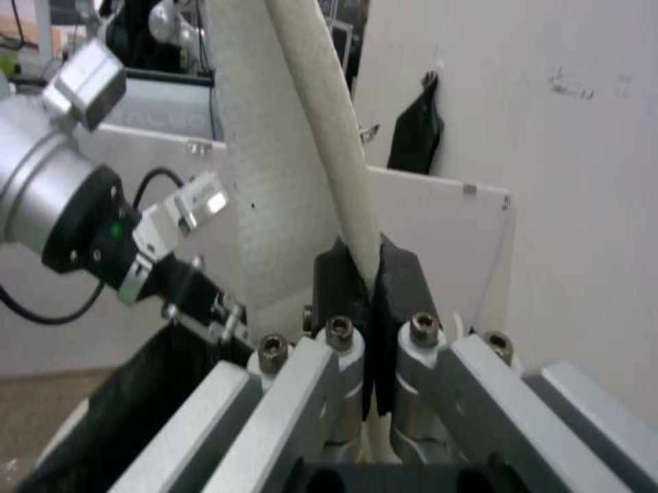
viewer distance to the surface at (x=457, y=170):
116 cm
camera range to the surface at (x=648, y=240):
67 cm
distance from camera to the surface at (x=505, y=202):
93 cm
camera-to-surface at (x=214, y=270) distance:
72 cm
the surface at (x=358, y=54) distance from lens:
222 cm
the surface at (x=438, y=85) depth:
127 cm
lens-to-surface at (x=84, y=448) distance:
18 cm
